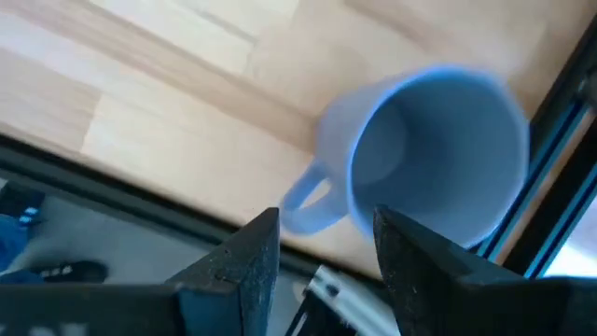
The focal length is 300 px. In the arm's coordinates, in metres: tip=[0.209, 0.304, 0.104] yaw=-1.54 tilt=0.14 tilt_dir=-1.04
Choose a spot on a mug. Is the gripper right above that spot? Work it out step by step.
Mug: at (422, 153)
Going straight down, the gripper lands at: (293, 148)
Offset right in the picture ≈ 0.086 m
Offset up in the picture ≈ -0.001 m
Picture right, in the arm's axes = (cos(yaw), sin(yaw)) = (cos(-1.54), sin(-1.54)) = (0.031, -1.000)
Picture up, in the arm's axes = (-sin(yaw), cos(yaw)) = (1.000, 0.031)
Move = offset right × picture right + offset up × picture up = 0.086 × (0.031, -1.000) + (-0.001) × (1.000, 0.031) = (0.002, -0.086) m
Target = tip + move = (0.209, 0.304) + (0.002, -0.086) = (0.211, 0.218) m
Length of the move = √(0.002² + (-0.086)²) = 0.086 m
Lined up (within 0.02 m)? 0.086 ≥ 0.02, so no
